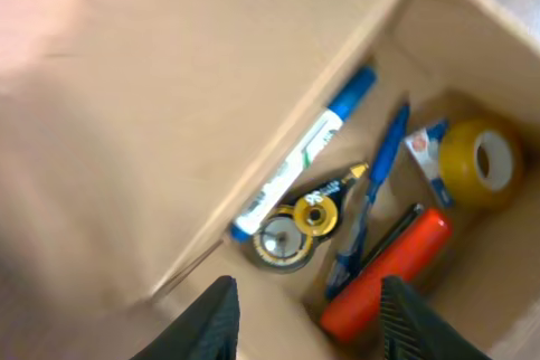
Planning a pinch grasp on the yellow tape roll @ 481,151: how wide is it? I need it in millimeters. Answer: Roughly 52 millimeters
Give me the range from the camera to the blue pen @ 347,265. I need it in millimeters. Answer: Roughly 251 millimeters
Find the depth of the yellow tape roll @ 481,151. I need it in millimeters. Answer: Roughly 227 millimeters
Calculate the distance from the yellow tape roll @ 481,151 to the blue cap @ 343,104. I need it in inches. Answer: Roughly 3.6 inches
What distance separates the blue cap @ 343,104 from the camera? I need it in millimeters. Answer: Roughly 236 millimeters
